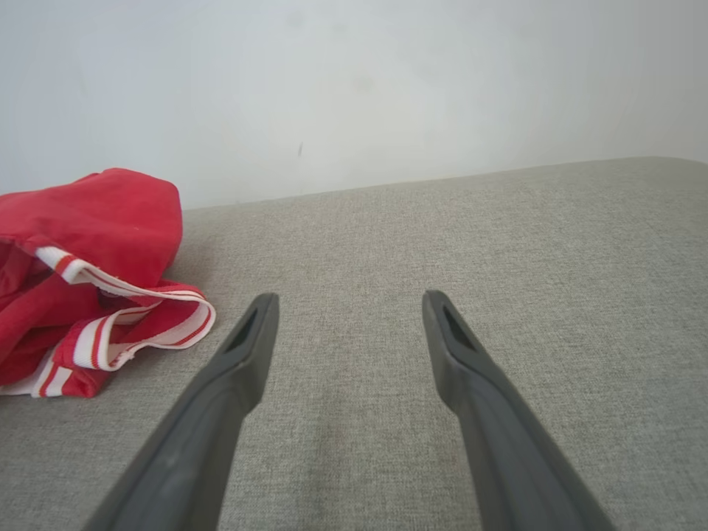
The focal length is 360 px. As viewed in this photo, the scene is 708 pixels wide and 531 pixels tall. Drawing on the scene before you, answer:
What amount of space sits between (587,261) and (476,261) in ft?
0.219

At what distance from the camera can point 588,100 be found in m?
0.437

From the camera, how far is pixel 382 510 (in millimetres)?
136

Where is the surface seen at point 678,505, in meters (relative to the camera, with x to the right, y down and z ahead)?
(0.117, 0.087, 0.122)

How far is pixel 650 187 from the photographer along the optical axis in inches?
11.39

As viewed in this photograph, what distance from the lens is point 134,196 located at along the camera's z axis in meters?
0.226

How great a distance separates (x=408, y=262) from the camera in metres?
0.239

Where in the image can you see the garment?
(39,280)

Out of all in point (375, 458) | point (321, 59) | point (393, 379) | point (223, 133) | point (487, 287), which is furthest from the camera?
point (223, 133)

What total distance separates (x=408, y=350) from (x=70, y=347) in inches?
6.65

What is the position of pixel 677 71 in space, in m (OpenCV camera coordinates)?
(0.383, -0.230, 0.404)

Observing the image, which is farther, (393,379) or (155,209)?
(155,209)

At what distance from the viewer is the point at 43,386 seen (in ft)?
0.623

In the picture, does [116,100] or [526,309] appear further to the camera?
[116,100]

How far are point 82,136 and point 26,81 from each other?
0.088m

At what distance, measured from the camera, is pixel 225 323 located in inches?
8.66

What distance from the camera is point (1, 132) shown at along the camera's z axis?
499 millimetres

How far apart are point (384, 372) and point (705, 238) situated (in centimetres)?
23.2
